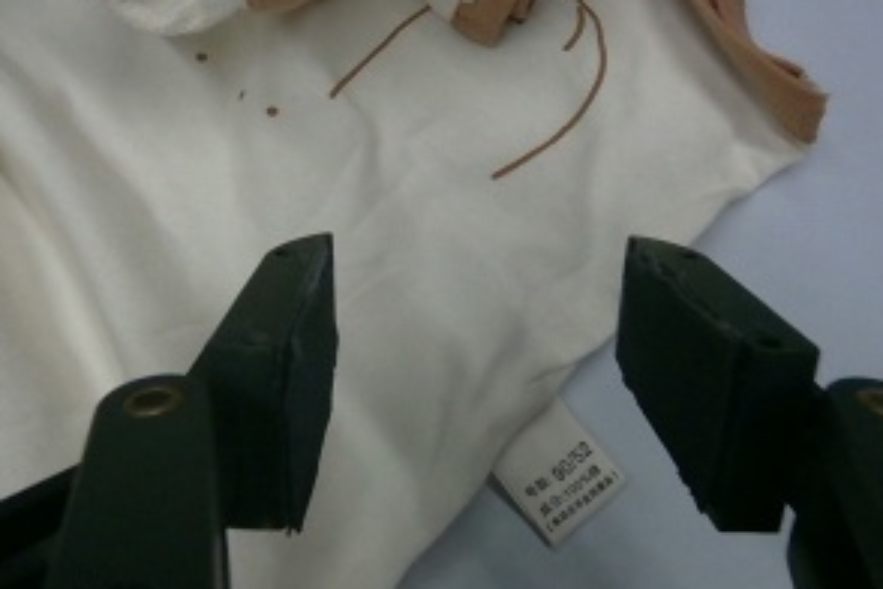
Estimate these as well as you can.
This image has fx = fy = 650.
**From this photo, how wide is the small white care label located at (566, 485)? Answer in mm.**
21

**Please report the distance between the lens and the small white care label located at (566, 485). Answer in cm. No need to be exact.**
13

